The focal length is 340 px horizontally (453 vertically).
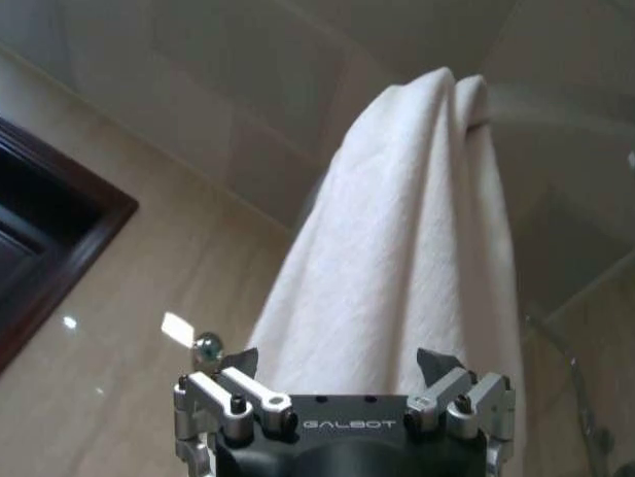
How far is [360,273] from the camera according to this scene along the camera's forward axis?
27.8 centimetres

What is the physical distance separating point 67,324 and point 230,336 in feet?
1.412

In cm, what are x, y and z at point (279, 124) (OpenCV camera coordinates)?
(-11.9, -27.2, 106.4)

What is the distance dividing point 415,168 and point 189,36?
942 mm

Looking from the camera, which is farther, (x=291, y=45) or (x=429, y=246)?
(x=291, y=45)

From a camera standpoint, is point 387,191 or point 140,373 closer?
point 387,191

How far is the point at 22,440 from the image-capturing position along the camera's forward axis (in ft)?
2.538

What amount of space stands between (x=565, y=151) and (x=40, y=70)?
1788 mm

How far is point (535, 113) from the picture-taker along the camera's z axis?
0.475m

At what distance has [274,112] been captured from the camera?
3.453 feet

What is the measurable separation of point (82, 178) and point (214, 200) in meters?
0.427

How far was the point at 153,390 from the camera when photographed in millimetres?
892

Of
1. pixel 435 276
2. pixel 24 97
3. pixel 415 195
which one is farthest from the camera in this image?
pixel 24 97

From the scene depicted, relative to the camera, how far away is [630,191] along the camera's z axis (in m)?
0.810

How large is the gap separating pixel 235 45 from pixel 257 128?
0.195 meters

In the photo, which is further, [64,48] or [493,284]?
[64,48]

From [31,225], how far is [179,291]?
1.721 ft

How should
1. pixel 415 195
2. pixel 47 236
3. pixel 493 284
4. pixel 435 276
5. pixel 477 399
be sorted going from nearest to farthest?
pixel 477 399 < pixel 435 276 < pixel 415 195 < pixel 493 284 < pixel 47 236

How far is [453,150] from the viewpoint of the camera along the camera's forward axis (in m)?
0.389

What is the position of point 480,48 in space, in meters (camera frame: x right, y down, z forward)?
(0.381, -0.332, 0.778)

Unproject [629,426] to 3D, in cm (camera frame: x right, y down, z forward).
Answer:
(72.3, 32.7, 75.8)

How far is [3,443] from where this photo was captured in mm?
763

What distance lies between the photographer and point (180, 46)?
1057mm
